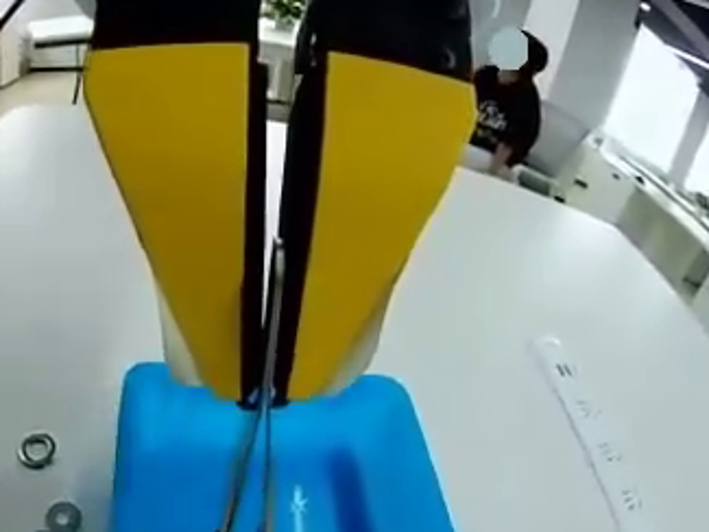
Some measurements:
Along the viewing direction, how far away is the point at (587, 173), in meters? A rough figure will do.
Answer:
Around 3.03 m.
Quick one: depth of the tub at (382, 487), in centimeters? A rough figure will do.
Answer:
Around 19 cm.
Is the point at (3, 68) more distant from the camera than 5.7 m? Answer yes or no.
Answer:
No.
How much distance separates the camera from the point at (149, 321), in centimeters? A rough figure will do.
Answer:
Around 26 cm.
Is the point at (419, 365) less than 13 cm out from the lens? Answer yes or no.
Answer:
No.
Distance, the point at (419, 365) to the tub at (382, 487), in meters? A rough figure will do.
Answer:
Around 0.12 m.
